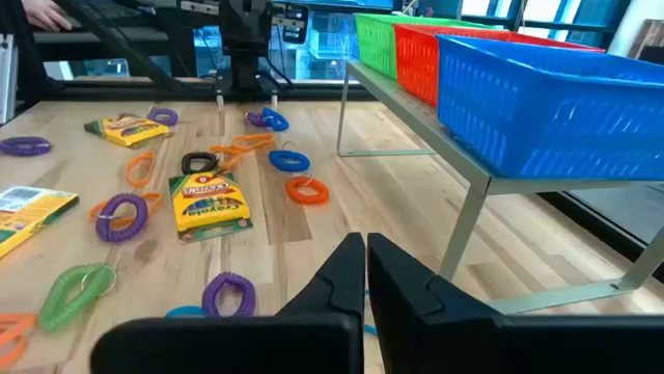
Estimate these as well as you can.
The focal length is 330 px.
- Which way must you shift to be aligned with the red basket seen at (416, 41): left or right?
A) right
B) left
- A) right
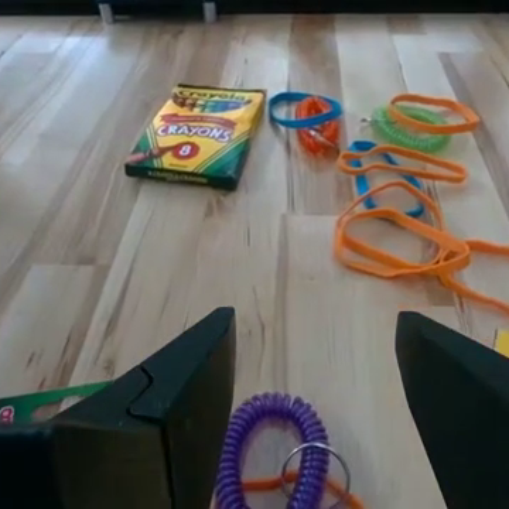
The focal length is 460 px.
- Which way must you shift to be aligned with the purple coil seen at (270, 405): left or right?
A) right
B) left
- B) left
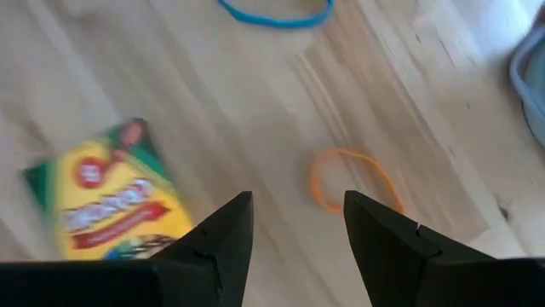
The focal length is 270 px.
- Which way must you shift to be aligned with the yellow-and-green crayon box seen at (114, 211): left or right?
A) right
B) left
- B) left
